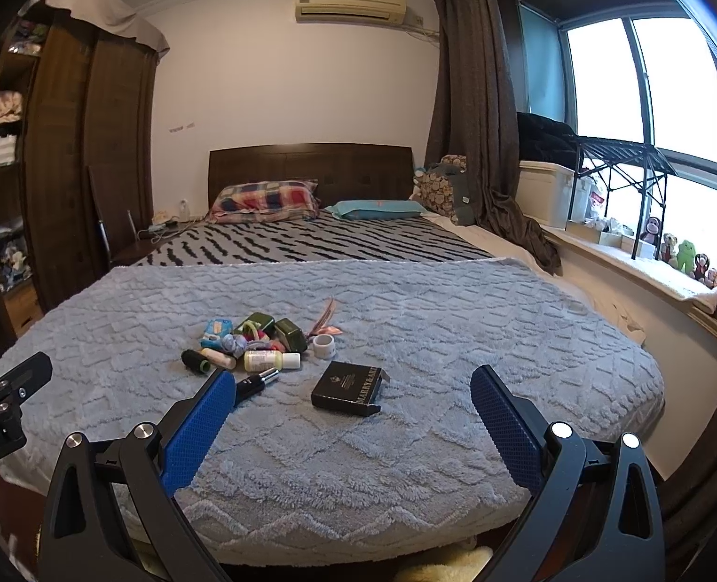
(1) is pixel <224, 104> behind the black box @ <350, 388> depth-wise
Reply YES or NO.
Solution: YES
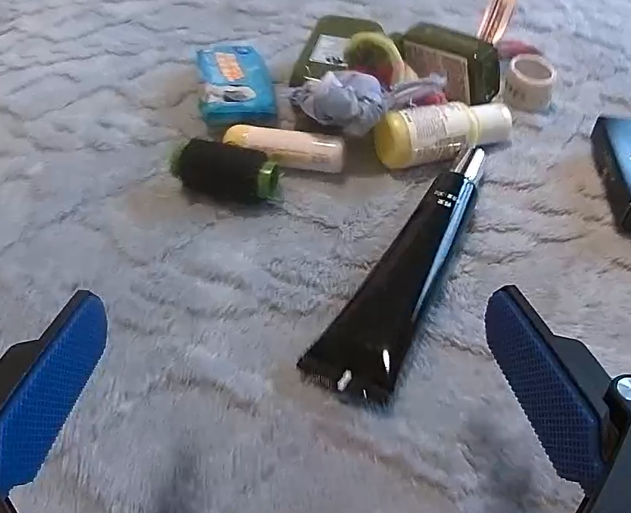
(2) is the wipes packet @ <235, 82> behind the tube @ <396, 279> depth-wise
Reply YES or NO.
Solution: YES
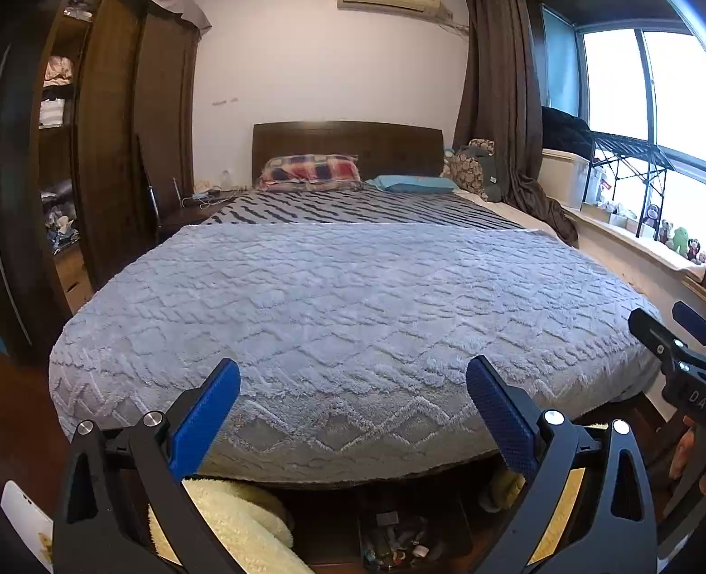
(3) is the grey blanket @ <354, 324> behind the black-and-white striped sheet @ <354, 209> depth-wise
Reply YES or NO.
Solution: NO
